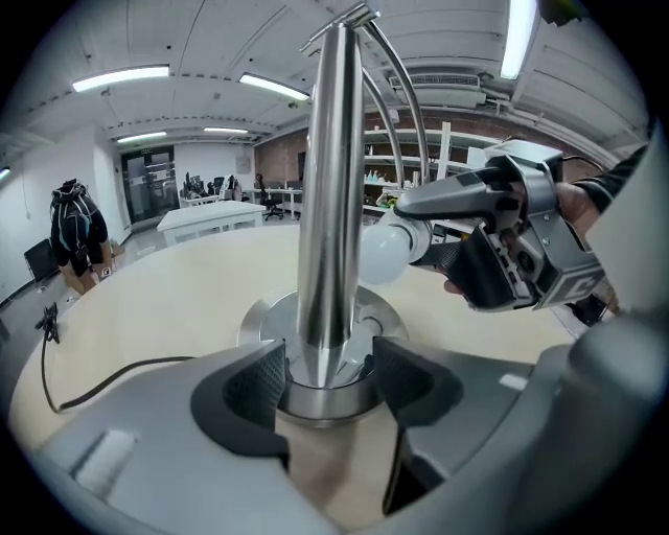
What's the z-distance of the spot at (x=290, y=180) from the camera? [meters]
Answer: 4.514 m
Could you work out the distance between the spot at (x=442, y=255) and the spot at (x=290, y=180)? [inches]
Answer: 208.0 in
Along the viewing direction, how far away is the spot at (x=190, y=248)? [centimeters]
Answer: 34.9 cm
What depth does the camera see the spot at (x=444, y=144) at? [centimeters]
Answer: 152.7 cm
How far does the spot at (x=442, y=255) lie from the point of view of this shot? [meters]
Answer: 0.147 m
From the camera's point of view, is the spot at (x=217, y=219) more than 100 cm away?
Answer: No
